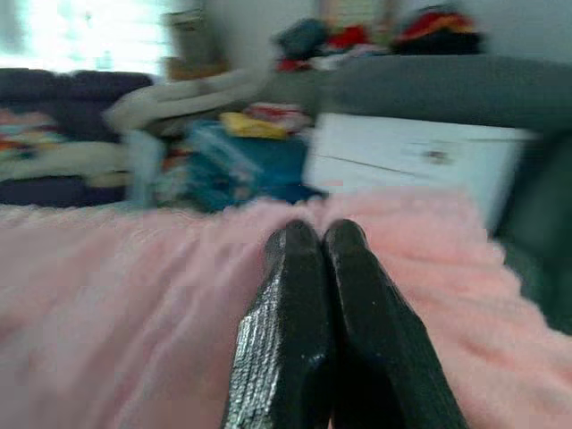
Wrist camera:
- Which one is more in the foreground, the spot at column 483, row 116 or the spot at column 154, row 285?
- the spot at column 154, row 285
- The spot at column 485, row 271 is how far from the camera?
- roughly 11.5 cm
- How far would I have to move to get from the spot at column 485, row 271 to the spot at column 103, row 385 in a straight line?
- roughly 11.3 cm
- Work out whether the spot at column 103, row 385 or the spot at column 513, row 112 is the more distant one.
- the spot at column 513, row 112
